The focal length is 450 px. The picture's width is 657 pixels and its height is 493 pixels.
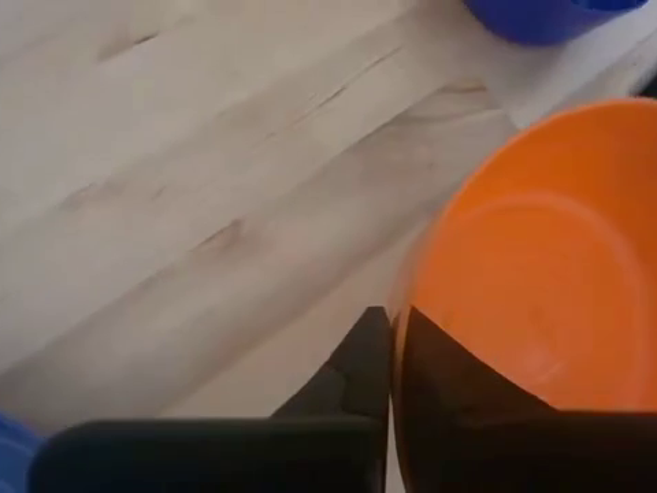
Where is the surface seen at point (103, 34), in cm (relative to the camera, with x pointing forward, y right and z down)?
(20.5, -10.1, -9.5)

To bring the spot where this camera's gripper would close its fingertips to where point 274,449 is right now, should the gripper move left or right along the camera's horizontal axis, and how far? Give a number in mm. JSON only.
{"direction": "left", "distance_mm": 20}

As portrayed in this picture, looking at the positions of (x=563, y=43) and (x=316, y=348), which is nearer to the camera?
(x=316, y=348)

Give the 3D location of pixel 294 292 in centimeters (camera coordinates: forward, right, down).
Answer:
(19.9, -1.5, 2.0)

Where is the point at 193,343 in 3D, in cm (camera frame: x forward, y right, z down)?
(18.5, -5.5, 4.0)

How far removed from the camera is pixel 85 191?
0.621 ft

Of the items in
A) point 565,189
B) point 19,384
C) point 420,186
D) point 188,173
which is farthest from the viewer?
point 420,186

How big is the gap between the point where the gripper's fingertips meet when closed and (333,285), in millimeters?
96

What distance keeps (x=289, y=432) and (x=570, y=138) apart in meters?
0.113

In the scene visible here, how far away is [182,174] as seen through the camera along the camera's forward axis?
0.654 feet

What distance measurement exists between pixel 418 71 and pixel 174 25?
0.404 ft

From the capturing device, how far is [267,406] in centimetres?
18.6

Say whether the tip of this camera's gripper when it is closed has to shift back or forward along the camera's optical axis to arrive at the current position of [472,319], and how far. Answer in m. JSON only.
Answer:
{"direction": "forward", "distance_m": 0.018}

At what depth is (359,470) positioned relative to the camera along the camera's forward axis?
0.118 feet

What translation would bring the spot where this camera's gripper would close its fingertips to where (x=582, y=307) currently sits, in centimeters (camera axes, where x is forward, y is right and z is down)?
(2.6, 6.3, -0.1)

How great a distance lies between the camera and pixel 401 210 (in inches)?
8.59

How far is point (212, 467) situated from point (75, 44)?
222mm

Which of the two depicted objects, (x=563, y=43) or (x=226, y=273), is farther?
(x=563, y=43)

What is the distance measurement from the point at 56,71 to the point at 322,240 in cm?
13.5

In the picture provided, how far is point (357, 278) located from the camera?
20.6 cm

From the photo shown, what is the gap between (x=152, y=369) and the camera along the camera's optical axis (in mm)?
180

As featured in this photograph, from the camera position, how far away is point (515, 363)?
129mm

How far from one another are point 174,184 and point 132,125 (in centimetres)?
3.2

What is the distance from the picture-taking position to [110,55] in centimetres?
20.4

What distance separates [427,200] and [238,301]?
0.341 feet

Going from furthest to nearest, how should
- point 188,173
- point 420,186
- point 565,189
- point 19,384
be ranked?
point 420,186
point 188,173
point 19,384
point 565,189

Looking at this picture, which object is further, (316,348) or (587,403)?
(316,348)
